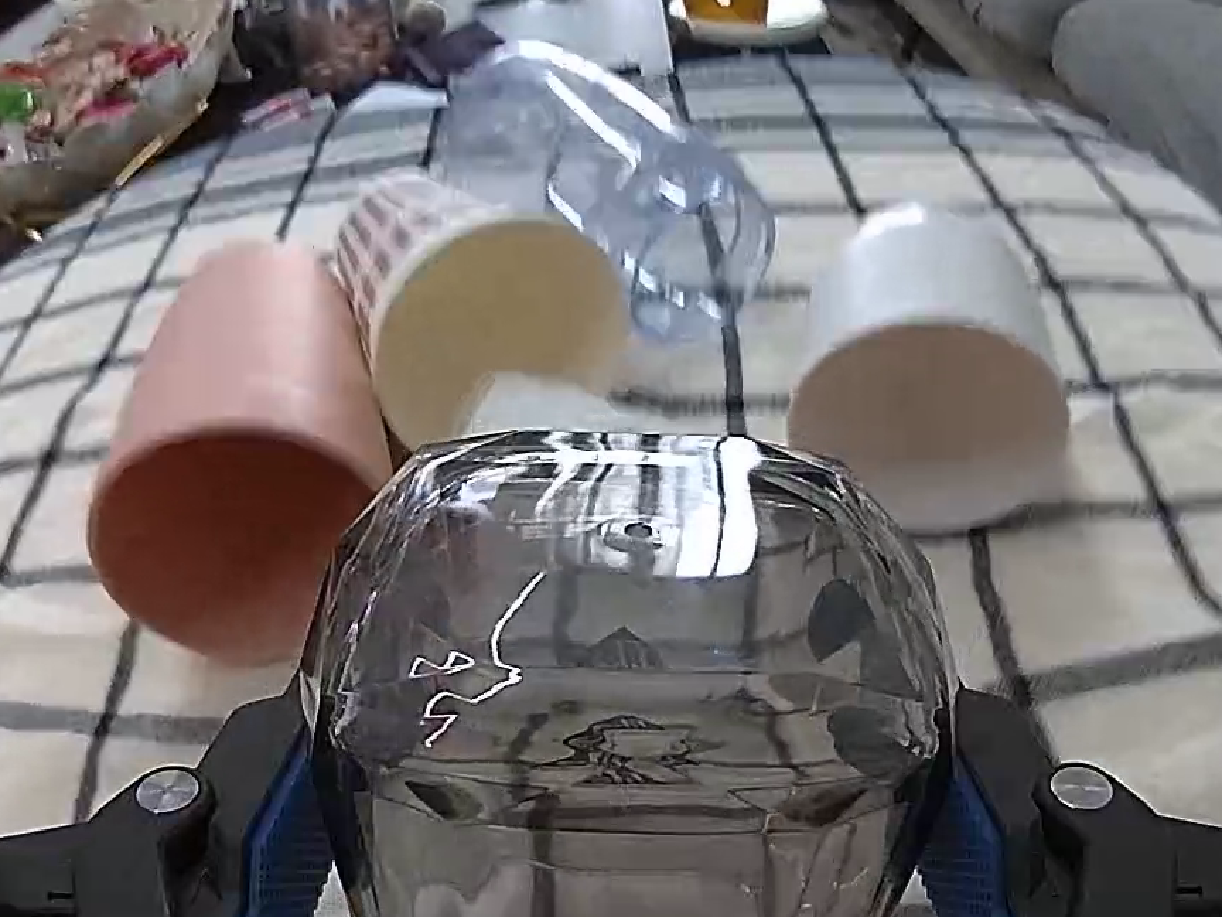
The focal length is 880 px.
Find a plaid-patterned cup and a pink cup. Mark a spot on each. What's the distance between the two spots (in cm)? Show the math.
Plaid-patterned cup: pixel (463, 292), depth ≈ 21.2 cm
Pink cup: pixel (235, 406), depth ≈ 16.6 cm
Offset in the image plane ≈ 4.8 cm
Depth offset = 21.2 − 16.6 = 4.6 cm
Total distance = √(offset in the image plane² + depth offset²) = √(4.8² + 4.6²) = 6.6 cm
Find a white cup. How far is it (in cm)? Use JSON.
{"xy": [934, 387], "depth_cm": 18.6}
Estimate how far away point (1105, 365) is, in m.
0.254
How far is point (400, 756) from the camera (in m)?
0.078
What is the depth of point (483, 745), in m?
0.078
